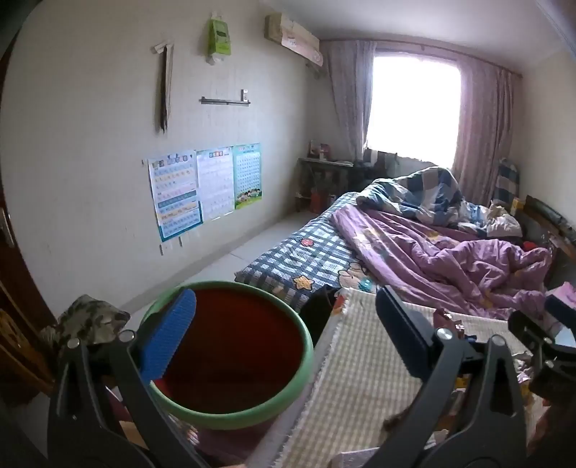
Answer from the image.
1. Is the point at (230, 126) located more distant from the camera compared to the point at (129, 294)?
Yes
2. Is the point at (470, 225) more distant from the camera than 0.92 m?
Yes
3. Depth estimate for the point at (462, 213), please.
Around 1.42 m
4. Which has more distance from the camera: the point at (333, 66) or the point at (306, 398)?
The point at (333, 66)
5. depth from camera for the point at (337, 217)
Around 1.57 m
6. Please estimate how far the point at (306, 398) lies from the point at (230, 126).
Around 1.86 m
